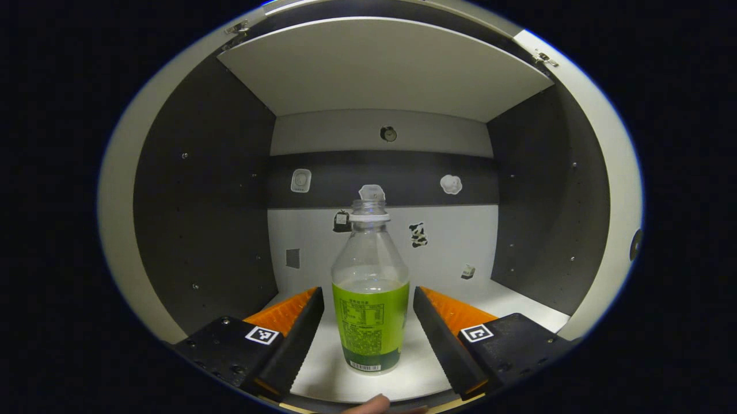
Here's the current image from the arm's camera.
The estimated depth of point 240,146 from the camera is 21.1 cm.
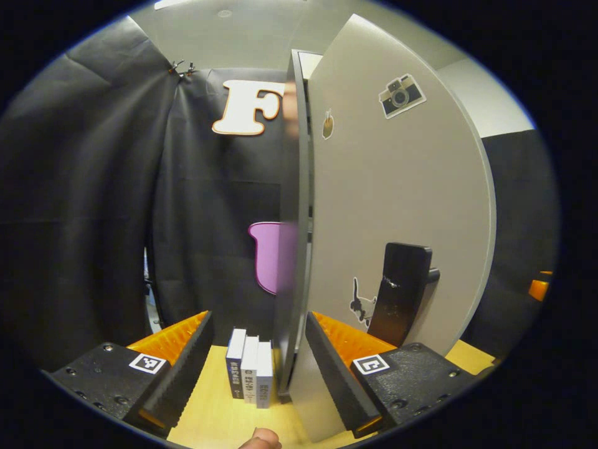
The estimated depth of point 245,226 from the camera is 62.0 cm.
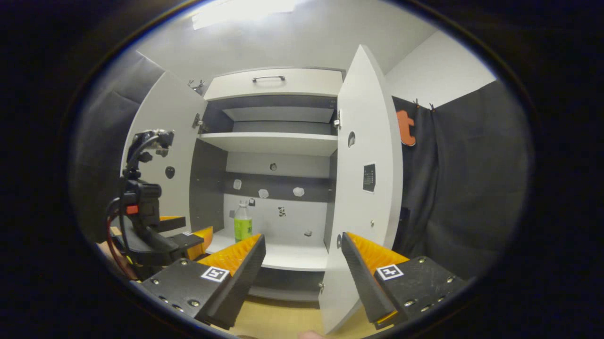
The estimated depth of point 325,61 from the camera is 131.6 cm.
